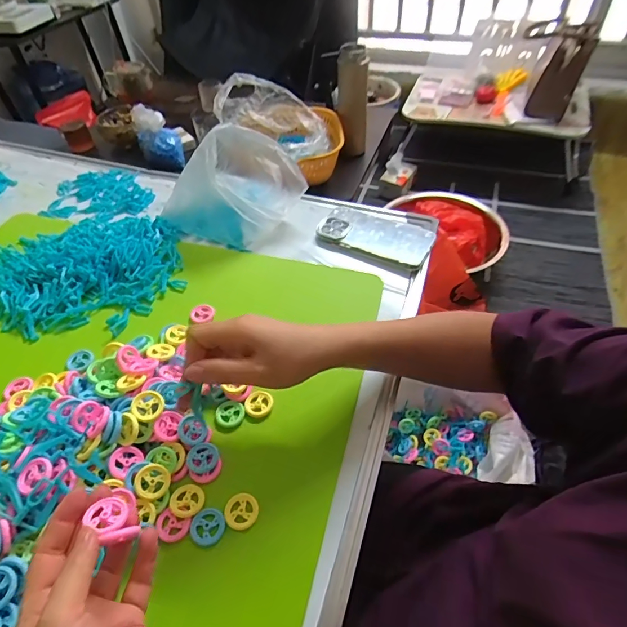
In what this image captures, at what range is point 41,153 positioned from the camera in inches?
30.12

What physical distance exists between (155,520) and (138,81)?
1.02 meters

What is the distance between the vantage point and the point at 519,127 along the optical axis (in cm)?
131.5

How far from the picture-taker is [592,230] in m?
1.27

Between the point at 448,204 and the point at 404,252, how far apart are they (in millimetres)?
739

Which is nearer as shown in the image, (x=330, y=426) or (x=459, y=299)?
(x=330, y=426)

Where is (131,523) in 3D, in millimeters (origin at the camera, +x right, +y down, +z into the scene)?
(-132, 152, 300)

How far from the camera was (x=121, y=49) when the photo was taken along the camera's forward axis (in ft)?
5.23

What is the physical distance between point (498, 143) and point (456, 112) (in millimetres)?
203

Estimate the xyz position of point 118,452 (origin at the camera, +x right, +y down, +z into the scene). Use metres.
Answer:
(-0.179, 0.128, 0.380)

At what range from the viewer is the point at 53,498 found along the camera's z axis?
1.174ft

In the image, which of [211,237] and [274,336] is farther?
[211,237]

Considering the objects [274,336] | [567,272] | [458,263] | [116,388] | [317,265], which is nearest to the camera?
[274,336]

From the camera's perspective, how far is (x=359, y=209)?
25.13 inches

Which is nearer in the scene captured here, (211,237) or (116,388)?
(116,388)

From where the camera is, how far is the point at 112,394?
1.330 ft

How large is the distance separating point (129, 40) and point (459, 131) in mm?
1246

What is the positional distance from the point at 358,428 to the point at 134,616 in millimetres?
236

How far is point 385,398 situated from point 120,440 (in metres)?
0.26

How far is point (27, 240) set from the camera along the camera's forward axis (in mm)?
595

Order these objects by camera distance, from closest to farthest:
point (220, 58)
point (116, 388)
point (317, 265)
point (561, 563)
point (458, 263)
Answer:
point (561, 563) < point (116, 388) < point (317, 265) < point (458, 263) < point (220, 58)

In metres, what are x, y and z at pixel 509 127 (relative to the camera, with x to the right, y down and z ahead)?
(0.614, -0.583, 1.308)

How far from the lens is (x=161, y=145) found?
0.90 metres
